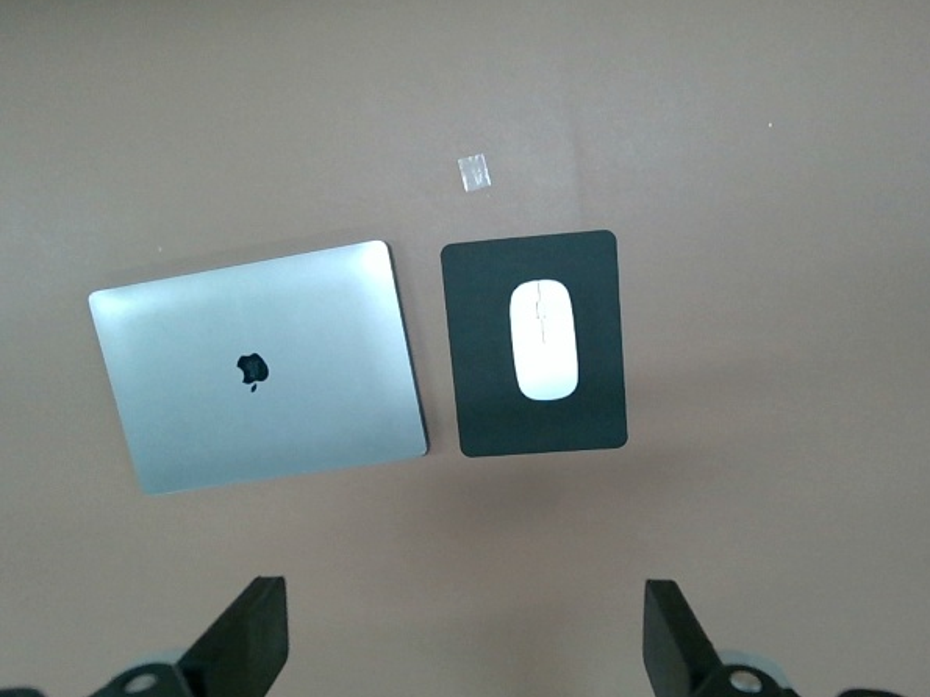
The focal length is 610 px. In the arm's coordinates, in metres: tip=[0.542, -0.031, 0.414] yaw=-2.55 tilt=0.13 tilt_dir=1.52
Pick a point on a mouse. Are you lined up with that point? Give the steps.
Mouse: pixel (543, 333)
Spot straight below the gripper: (528, 345)
Error right in the image: about 0.013 m
Error up in the image: about 0.010 m
Image right, in the arm's axes = (cos(yaw), sin(yaw)) = (cos(-2.55), sin(-2.55)) = (-0.830, -0.558)
Image up, in the arm's axes = (-sin(yaw), cos(yaw)) = (0.558, -0.830)
Move = error right * image right + error up * image up = 0.013 * (-0.830, -0.558) + 0.010 * (0.558, -0.830) = (-0.005, -0.016) m
Goal = tip + move = (0.542, -0.031) + (-0.005, -0.016) = (0.537, -0.047) m
Length of the move = sqrt((-0.005)^2 + (-0.016)^2) = 0.017 m
Lined up (within 0.02 m)? 0.017 < 0.02, so yes
